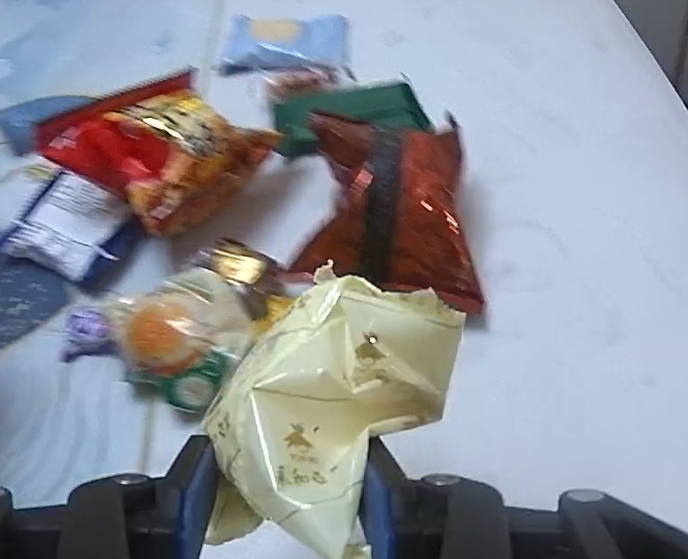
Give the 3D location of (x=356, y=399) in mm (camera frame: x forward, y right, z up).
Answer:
(136, 3, -25)

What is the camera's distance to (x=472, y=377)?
269 mm

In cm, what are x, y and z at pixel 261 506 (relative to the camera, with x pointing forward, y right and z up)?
(12.3, -1.6, -4.4)

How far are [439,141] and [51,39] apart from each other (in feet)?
1.329

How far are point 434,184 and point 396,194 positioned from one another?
18mm

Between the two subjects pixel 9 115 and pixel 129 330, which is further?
pixel 9 115

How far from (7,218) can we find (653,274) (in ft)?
1.191

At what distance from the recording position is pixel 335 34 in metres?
0.443

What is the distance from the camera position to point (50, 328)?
0.309 m

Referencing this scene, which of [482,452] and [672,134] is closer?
[482,452]

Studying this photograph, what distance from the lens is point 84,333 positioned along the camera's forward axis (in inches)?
11.56

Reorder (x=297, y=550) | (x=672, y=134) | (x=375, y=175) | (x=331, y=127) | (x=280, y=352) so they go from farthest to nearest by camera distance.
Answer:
(x=672, y=134) → (x=331, y=127) → (x=375, y=175) → (x=297, y=550) → (x=280, y=352)

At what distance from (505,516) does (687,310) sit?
23.5cm

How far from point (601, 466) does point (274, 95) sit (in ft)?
0.932

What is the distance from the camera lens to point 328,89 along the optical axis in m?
0.395

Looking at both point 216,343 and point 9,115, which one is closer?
point 216,343

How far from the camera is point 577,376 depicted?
10.36 inches

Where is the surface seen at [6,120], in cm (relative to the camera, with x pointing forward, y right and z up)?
(43.9, -25.1, 12.1)

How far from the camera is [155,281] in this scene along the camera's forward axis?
321 millimetres

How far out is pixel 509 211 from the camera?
0.325 m

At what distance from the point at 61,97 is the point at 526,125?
0.329 meters

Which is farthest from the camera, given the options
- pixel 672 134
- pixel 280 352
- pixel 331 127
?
pixel 672 134

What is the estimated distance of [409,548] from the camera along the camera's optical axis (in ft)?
0.316
